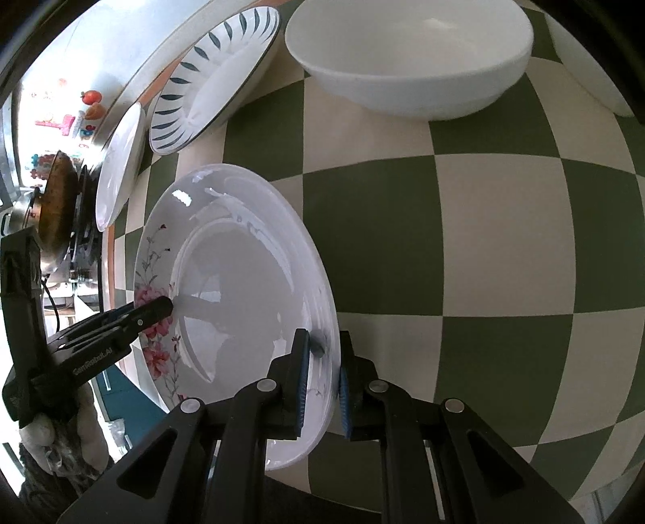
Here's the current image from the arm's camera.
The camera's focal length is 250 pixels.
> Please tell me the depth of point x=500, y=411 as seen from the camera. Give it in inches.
About 3.6 inches
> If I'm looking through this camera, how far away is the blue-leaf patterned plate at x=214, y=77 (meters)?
About 0.184 meters
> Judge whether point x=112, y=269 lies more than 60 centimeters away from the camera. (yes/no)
No
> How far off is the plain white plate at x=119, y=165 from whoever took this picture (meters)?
About 0.298 meters
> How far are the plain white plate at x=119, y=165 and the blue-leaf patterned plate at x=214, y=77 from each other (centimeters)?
About 26.3 centimeters
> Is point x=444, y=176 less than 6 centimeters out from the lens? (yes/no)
No
